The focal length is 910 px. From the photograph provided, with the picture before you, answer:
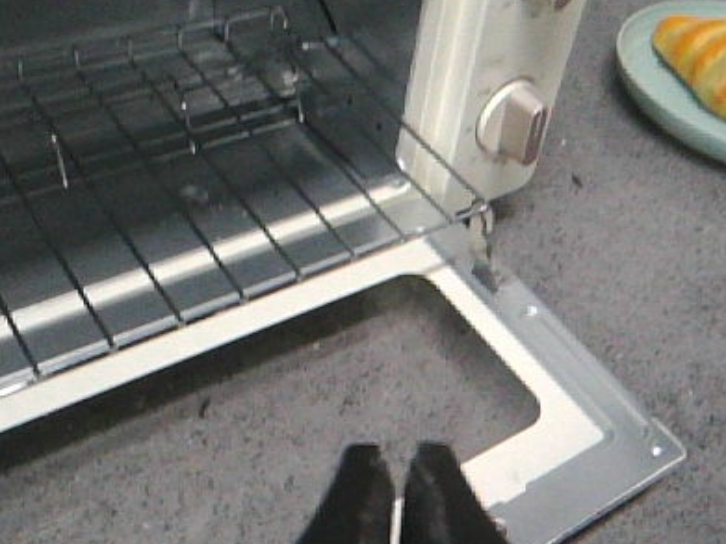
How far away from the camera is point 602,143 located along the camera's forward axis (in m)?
0.524

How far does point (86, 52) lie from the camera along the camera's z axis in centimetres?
45.8

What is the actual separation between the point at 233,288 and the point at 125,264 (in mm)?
48

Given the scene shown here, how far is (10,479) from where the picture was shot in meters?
0.332

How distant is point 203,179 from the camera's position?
1.381 feet

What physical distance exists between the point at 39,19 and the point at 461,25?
0.695 feet

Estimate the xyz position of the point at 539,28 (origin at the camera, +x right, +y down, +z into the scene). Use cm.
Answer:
(7.3, -10.0, 37.3)

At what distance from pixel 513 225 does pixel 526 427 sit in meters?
0.142

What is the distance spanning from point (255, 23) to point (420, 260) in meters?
0.162

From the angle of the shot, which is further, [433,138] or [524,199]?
[524,199]

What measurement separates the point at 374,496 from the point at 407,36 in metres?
0.313

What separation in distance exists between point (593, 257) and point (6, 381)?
27.3cm

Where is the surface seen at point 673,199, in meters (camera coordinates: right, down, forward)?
(0.168, -0.039, 0.489)

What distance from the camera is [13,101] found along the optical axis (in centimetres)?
43.8

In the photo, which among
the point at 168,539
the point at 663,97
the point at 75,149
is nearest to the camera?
the point at 168,539

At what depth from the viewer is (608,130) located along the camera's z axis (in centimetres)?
53.4

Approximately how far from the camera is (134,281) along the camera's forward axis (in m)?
0.369

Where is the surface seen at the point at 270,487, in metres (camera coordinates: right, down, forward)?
(-0.033, 0.078, 0.336)

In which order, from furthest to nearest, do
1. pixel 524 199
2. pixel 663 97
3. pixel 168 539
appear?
pixel 663 97
pixel 524 199
pixel 168 539

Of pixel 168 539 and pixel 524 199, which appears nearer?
pixel 168 539

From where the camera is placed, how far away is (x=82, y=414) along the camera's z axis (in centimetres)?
35.3

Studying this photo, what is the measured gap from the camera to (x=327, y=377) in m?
0.379

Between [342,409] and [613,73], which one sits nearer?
[342,409]
